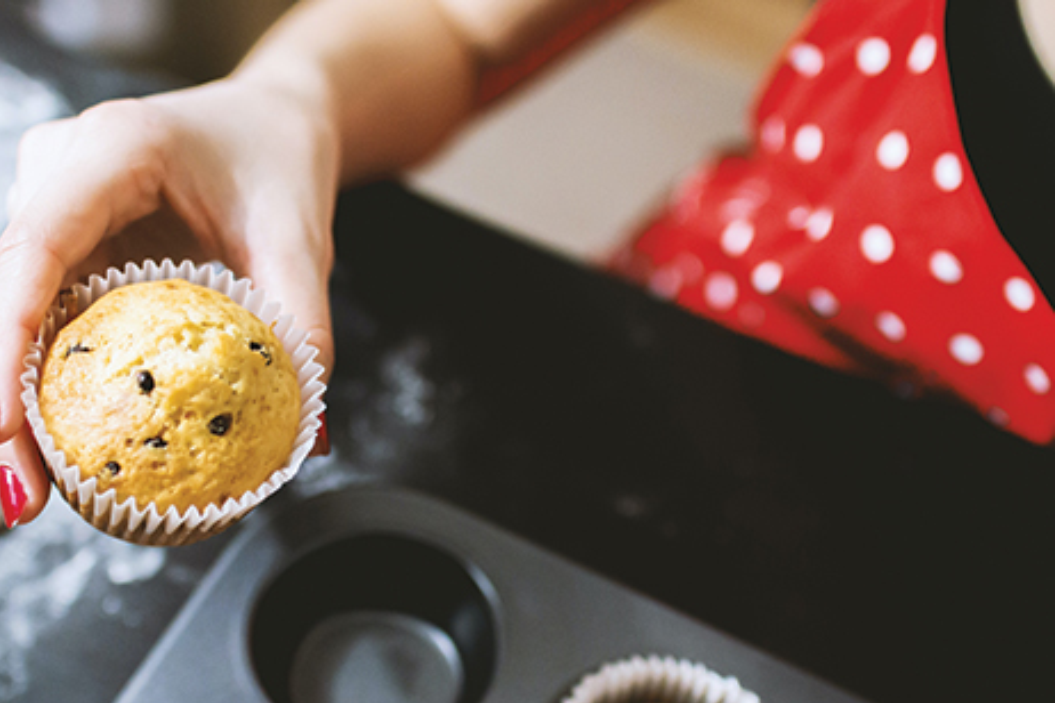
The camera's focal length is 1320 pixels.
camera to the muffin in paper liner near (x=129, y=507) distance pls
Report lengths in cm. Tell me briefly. About 30.2 cm from the camera.
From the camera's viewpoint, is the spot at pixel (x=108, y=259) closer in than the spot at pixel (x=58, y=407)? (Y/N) N
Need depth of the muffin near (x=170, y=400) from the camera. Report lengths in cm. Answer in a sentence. The depth is 30.1 cm.
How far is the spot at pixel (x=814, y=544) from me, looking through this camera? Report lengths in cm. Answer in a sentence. Its depth is about 38.2 cm.
